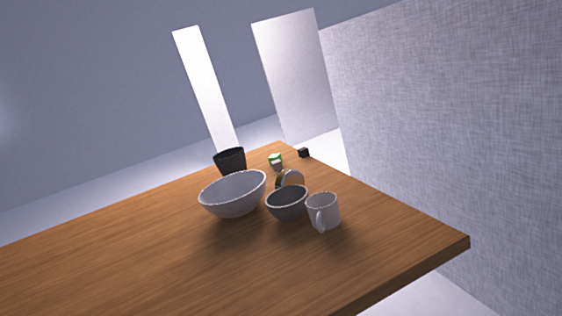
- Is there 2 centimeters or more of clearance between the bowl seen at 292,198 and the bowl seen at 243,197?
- yep
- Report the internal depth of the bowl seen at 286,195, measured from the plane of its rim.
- 5 centimeters
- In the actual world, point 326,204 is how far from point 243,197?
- 21 centimeters
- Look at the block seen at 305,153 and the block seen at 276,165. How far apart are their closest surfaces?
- 8 centimeters
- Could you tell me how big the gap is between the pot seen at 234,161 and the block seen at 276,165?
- 10 centimeters
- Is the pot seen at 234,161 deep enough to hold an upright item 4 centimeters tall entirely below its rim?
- yep
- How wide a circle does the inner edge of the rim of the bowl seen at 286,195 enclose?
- 10 centimeters
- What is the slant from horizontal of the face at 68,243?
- 0 deg
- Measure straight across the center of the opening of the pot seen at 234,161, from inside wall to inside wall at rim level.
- 12 centimeters
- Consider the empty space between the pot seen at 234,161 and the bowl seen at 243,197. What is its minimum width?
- 14 centimeters
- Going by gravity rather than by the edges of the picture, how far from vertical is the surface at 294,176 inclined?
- 1 deg
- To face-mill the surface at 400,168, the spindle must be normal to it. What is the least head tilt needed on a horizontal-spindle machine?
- 0 deg
